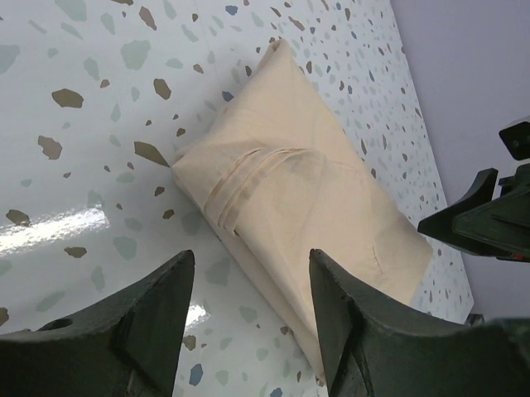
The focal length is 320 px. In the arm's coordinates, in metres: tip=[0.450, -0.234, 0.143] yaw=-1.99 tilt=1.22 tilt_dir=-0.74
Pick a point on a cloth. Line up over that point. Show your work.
Cloth: pixel (277, 178)
Where the gripper would land: (146, 266)
Error right in the picture ≈ 0.047 m
Error up in the picture ≈ 0.056 m
Picture right, in the arm's axes = (cos(yaw), sin(yaw)) = (cos(-1.99), sin(-1.99)) = (-0.407, -0.913)
Picture up, in the arm's axes = (-sin(yaw), cos(yaw)) = (0.913, -0.407)
Move = error right × picture right + error up × picture up = 0.047 × (-0.407, -0.913) + 0.056 × (0.913, -0.407) = (0.032, -0.066) m
New position = tip + move = (0.450, -0.234) + (0.032, -0.066) = (0.482, -0.300) m
Distance to move = √(0.032² + (-0.066)²) = 0.073 m
Lined up before moving (within 0.02 m)? 0.073 ≥ 0.02, so no
